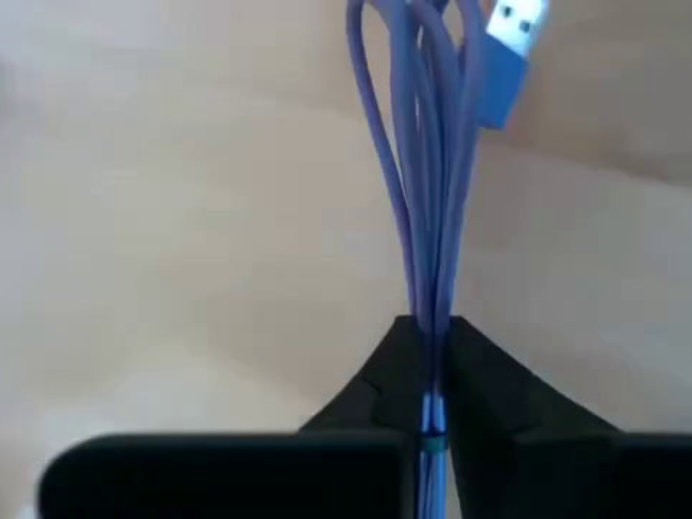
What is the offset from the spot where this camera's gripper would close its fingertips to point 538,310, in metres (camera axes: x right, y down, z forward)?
(0.033, -0.004, 0.018)

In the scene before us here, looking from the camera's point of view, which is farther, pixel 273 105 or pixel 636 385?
pixel 273 105

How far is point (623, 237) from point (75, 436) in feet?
0.795

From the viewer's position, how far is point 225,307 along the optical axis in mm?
175

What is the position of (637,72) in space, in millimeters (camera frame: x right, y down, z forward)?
(71, -45, 106)

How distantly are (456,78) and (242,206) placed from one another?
92mm

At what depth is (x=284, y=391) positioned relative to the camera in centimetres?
16.9

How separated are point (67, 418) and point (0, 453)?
0.063 meters

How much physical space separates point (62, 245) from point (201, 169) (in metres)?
0.084

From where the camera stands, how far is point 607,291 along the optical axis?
4.60 inches

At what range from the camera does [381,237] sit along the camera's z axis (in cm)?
14.4

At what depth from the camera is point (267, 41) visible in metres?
0.150

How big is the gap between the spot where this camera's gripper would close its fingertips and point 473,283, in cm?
3.2

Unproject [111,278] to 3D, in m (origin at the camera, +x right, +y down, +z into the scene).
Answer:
(-0.095, 0.008, 0.200)

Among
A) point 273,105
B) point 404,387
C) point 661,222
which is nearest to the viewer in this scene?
point 404,387

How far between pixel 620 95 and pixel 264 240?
11.5cm

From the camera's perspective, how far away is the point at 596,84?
0.111 m

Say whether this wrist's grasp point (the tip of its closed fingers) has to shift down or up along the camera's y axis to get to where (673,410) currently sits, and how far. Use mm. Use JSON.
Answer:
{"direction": "down", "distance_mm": 21}

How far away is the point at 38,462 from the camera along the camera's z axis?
244mm

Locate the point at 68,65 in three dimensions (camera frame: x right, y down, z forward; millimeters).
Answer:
(-107, -76, 192)

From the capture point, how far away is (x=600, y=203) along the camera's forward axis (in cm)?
11.4

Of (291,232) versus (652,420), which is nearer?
(652,420)

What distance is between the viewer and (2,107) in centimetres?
21.4

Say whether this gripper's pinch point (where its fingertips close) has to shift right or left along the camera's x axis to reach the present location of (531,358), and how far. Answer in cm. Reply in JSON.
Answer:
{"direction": "right", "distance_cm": 3.2}

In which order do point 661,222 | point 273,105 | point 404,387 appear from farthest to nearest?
1. point 273,105
2. point 661,222
3. point 404,387

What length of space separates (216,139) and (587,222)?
122 millimetres

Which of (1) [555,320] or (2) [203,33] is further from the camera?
(2) [203,33]
